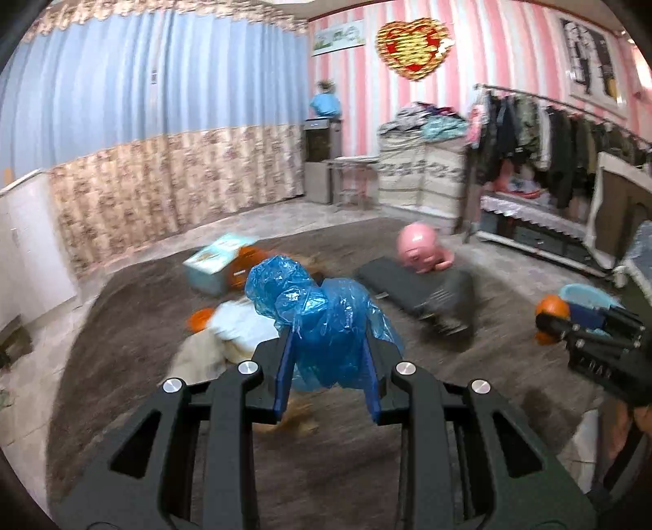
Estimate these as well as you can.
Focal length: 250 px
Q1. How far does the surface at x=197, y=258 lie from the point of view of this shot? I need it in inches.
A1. 14.4 in

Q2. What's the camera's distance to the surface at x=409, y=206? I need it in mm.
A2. 2081 mm

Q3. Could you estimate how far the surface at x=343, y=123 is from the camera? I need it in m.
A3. 2.672 m

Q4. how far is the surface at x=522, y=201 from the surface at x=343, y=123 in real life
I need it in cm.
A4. 212.3 cm

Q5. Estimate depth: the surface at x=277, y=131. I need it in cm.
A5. 256.6 cm

